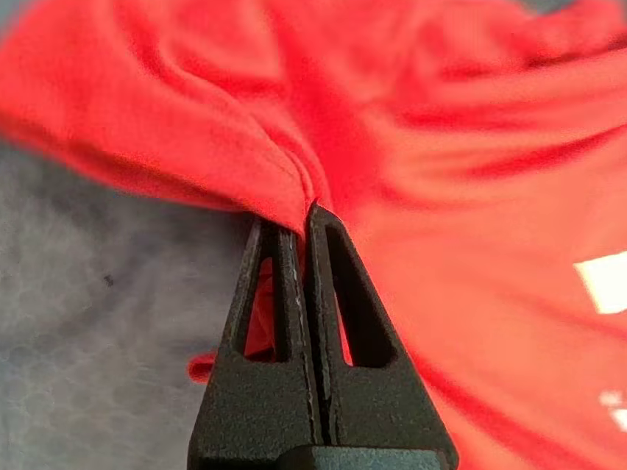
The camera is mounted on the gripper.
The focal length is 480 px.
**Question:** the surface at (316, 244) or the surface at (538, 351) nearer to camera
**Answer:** the surface at (316, 244)

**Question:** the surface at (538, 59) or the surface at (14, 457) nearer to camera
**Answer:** the surface at (14, 457)

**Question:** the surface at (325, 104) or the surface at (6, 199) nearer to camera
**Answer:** the surface at (6, 199)

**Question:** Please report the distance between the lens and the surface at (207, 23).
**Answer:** 13.6 centimeters

